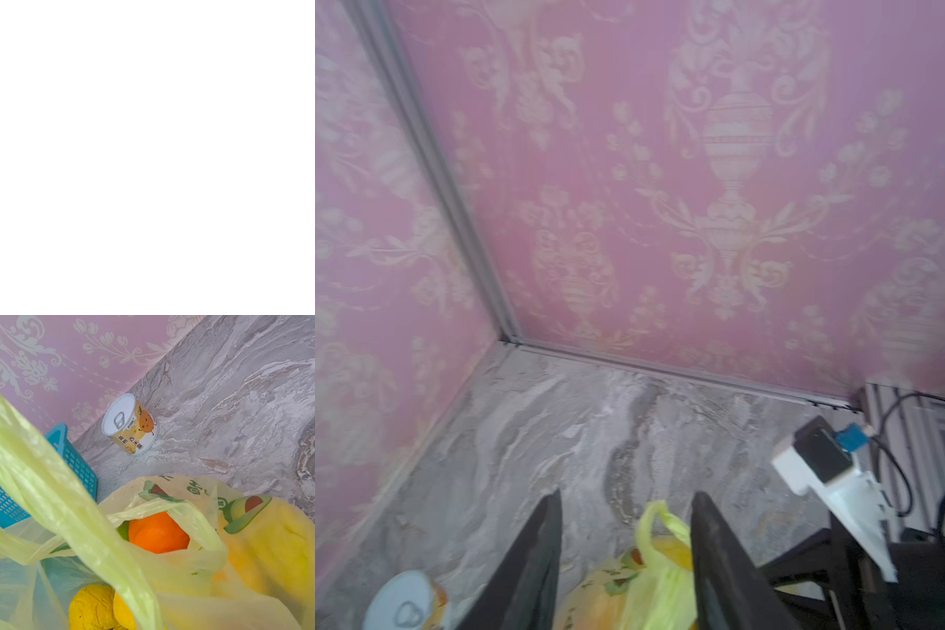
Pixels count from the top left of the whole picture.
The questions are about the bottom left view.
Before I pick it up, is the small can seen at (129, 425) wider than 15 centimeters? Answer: No
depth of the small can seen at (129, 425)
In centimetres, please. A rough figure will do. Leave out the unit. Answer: 43
